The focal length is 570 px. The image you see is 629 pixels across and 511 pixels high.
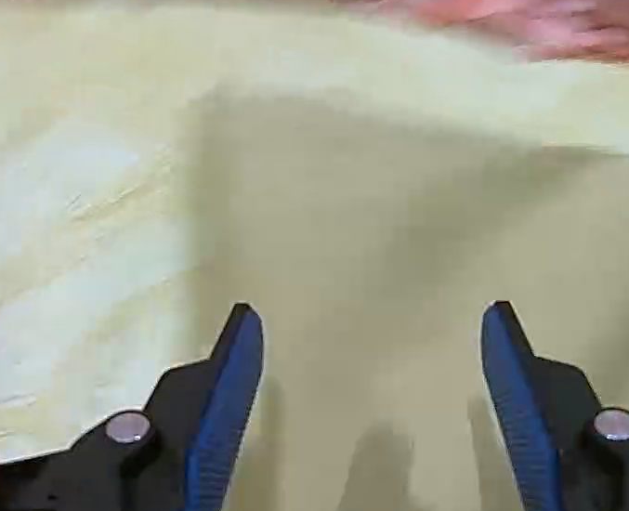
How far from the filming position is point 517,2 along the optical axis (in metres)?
0.407

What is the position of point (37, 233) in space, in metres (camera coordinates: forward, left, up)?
(0.211, 0.111, 0.006)

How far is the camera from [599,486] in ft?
0.228

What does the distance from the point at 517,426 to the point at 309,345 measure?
0.114m

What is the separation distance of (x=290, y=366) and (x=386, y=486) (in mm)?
52

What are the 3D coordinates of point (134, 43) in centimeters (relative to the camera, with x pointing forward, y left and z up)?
(30.4, 10.7, 11.9)

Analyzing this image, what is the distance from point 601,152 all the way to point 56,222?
0.298m

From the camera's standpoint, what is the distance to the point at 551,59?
14.90 inches

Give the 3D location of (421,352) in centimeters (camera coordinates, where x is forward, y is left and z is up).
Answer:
(20.6, -3.9, -3.6)

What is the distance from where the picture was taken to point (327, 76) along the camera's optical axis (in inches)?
12.22

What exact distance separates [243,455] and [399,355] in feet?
0.222

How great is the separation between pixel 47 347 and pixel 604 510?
6.84 inches

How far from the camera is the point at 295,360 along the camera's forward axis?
197 mm

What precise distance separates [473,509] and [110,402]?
0.122 meters

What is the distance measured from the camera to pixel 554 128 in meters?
0.319

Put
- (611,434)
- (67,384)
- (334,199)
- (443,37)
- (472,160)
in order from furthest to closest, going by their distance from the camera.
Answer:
1. (443,37)
2. (472,160)
3. (334,199)
4. (67,384)
5. (611,434)

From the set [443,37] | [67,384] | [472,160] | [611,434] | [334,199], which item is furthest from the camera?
[443,37]

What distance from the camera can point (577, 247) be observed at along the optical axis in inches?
10.01

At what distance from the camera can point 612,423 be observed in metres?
0.076

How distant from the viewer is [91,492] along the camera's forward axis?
0.228 feet

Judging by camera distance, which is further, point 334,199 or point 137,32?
point 137,32

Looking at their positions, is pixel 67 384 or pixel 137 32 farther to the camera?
pixel 137 32

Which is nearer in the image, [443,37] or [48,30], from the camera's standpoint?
[48,30]
